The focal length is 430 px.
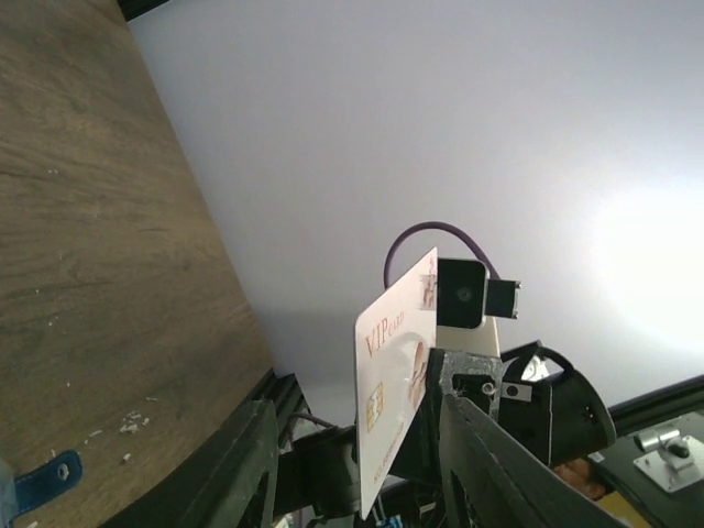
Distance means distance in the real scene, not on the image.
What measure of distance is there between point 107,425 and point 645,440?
0.862m

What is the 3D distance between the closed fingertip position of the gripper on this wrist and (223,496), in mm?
38

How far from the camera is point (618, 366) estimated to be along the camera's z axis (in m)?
0.773

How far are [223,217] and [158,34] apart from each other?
1.169 feet

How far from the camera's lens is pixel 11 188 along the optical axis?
0.348m

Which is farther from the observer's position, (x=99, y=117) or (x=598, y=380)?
(x=598, y=380)

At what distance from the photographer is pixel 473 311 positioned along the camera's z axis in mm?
253

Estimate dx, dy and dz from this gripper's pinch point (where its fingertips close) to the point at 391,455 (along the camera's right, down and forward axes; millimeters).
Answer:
(9, 20, 29)

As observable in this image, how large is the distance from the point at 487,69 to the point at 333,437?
644mm

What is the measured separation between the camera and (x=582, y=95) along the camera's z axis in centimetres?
73.2

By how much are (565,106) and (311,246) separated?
0.504 m

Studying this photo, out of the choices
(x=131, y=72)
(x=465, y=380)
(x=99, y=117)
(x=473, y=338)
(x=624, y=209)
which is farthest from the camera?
(x=624, y=209)

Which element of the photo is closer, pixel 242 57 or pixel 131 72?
pixel 131 72

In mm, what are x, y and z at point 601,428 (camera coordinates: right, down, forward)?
(159, 104, 277)

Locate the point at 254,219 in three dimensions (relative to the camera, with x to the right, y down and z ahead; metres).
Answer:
(-0.185, -0.088, 0.782)

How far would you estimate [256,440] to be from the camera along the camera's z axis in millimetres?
80

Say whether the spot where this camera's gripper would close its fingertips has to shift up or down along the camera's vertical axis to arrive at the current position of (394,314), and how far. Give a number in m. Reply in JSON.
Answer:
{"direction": "up", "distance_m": 0.022}

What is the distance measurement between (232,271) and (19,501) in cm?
49.9

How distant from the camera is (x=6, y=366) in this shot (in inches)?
11.21

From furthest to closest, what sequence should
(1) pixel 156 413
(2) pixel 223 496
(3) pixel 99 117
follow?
1. (3) pixel 99 117
2. (1) pixel 156 413
3. (2) pixel 223 496

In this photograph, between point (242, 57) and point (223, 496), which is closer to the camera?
point (223, 496)

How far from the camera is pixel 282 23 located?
762 millimetres

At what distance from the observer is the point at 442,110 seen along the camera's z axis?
74.9cm

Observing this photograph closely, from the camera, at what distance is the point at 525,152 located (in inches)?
29.30

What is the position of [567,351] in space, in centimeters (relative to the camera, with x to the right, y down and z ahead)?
(38.0, 15.1, 77.2)

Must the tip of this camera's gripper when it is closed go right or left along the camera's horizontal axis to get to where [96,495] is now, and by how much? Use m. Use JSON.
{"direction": "left", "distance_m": 0.190}

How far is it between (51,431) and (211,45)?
27.76 inches
